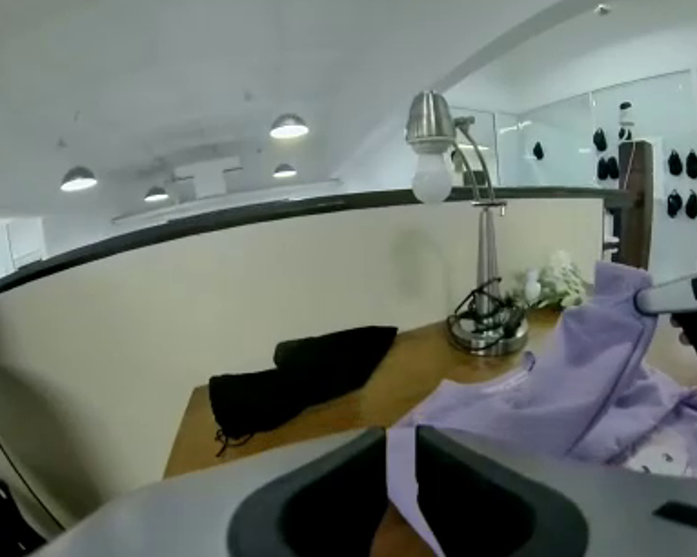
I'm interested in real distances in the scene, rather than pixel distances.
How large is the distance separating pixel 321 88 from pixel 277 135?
884 millimetres

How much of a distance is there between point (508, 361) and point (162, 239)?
0.58m

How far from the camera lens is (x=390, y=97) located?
289.8 centimetres

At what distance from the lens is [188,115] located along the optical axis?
3.50 m

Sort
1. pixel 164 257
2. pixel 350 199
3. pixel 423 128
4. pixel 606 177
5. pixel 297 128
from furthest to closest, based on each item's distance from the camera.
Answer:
pixel 297 128 > pixel 606 177 > pixel 350 199 > pixel 164 257 > pixel 423 128

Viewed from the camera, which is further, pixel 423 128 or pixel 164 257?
pixel 164 257

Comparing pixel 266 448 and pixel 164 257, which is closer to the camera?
pixel 266 448

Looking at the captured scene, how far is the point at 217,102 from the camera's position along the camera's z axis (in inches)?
134.82

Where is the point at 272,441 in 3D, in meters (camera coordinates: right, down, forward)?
(-0.099, 0.198, 0.306)

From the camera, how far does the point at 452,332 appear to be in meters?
0.45

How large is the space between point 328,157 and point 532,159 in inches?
129.64

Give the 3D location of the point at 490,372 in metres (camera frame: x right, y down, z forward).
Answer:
(0.208, 0.140, 0.357)

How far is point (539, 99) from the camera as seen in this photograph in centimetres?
283.7

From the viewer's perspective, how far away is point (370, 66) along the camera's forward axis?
115.70 inches

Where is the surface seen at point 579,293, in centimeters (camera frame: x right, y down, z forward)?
(49.9, 2.8, 47.0)

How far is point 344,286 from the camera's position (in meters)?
0.50

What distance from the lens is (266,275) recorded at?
46.1cm

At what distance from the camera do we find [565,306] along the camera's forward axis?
467 millimetres

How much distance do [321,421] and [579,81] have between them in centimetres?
420.9

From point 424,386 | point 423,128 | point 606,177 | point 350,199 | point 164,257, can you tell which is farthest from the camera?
point 606,177

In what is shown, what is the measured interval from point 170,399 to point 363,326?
1.261 ft

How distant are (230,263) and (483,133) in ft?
13.55
